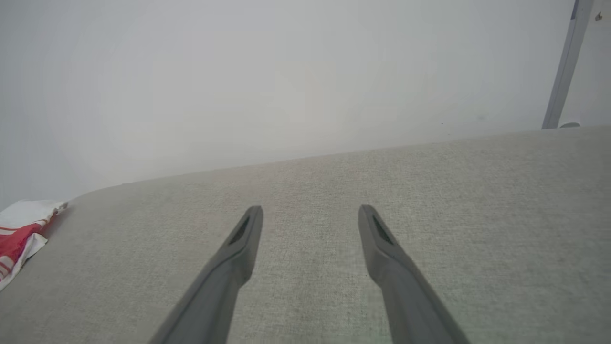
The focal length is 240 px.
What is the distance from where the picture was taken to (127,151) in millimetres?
606

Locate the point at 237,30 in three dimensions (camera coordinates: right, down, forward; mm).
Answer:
(-113, -238, 395)

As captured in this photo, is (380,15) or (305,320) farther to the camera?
(380,15)

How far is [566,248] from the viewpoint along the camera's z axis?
141 millimetres

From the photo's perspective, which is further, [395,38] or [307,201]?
[395,38]

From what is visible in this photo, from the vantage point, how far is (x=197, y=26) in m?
0.40

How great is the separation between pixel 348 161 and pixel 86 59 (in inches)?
22.81

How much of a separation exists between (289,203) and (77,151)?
2.392ft

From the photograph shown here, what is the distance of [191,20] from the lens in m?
0.40

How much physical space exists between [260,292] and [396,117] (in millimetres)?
377

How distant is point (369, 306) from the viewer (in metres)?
0.15

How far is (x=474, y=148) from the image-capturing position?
0.834 feet

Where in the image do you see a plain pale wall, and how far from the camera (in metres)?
[286,71], 0.422 metres

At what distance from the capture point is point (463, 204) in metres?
0.19

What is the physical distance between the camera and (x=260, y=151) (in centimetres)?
52.9

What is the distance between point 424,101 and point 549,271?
338mm

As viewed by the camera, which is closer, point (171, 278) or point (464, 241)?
point (464, 241)

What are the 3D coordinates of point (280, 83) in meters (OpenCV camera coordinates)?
(-0.044, -0.162, 0.437)
